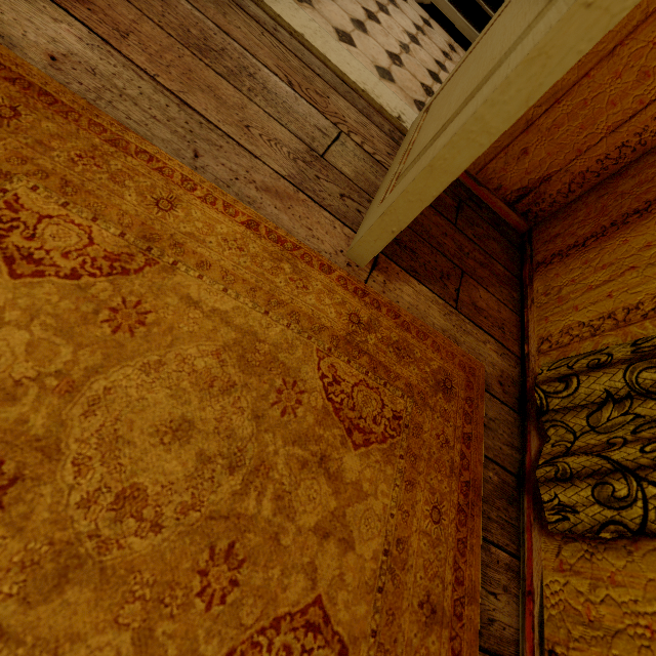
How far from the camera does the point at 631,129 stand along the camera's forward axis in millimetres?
1376

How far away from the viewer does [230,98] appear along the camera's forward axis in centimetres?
113

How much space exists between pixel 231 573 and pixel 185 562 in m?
0.09

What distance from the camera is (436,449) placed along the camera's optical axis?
93 centimetres

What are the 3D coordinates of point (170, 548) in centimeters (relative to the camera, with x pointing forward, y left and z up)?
(56, 27, -38)

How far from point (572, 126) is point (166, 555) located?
2.05m

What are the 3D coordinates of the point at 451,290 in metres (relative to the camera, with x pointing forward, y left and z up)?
(1.31, -0.49, 0.15)

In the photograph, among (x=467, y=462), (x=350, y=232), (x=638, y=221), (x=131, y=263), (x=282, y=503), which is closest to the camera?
(x=282, y=503)

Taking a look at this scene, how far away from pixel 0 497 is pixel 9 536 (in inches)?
2.3

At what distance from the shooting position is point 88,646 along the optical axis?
48 centimetres

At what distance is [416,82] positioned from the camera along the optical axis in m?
2.02

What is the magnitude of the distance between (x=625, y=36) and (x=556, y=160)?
45 cm

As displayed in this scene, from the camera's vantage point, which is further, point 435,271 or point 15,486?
point 435,271

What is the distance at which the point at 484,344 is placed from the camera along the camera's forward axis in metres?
1.27

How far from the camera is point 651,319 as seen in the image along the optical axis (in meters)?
1.01

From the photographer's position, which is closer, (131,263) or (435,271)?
(131,263)

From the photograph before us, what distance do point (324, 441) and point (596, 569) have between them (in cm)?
72

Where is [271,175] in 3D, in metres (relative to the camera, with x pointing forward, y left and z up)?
(1.07, 0.19, 0.50)

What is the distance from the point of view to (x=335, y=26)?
178 cm

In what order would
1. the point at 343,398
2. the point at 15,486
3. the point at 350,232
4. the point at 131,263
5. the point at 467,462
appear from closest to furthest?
the point at 15,486 < the point at 131,263 < the point at 343,398 < the point at 467,462 < the point at 350,232

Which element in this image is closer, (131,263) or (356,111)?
(131,263)

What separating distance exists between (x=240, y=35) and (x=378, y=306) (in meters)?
1.24

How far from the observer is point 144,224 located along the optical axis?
2.55 feet
